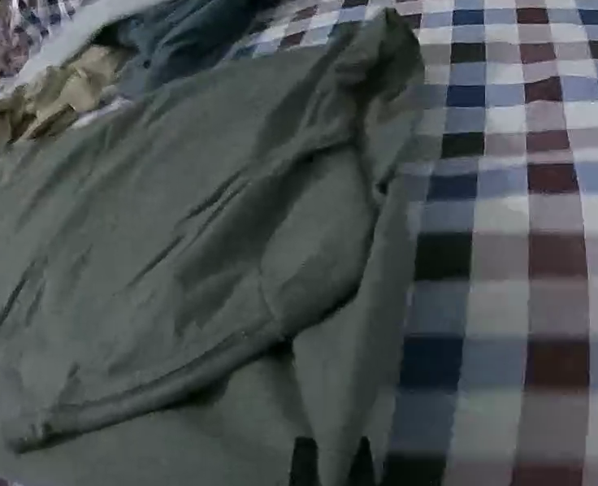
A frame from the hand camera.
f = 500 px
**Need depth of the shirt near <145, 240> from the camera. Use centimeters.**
approximately 26.5 centimeters

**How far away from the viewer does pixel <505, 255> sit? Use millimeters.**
approximately 196 millimeters

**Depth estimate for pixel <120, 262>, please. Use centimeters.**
approximately 26.5 centimeters

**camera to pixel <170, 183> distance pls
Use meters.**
approximately 0.285 meters

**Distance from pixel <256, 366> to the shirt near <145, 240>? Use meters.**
approximately 0.111 meters

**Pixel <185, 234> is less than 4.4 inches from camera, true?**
no

